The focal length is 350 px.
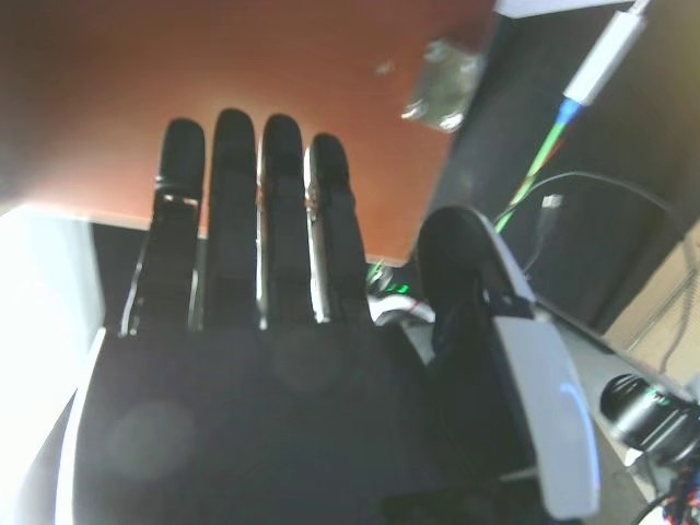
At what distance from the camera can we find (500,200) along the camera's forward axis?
795 millimetres

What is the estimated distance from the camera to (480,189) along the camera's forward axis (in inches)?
30.38

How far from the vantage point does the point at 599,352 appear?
0.461 m

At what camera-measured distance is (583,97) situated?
0.357 m

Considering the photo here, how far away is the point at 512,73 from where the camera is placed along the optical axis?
2.053 ft

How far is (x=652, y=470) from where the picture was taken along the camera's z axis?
390mm

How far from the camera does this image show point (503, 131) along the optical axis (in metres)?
0.692

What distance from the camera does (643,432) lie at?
0.388 meters

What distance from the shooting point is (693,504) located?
250 mm
